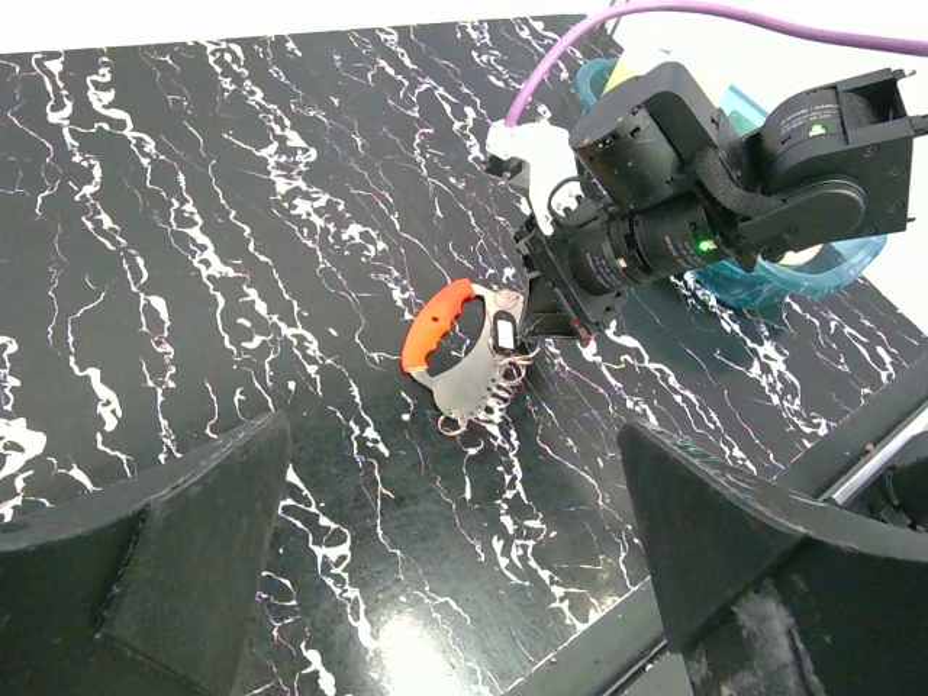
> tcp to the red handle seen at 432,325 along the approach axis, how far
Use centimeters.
Still 25.0 cm.
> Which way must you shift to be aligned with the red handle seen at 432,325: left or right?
Going by the photo, left.
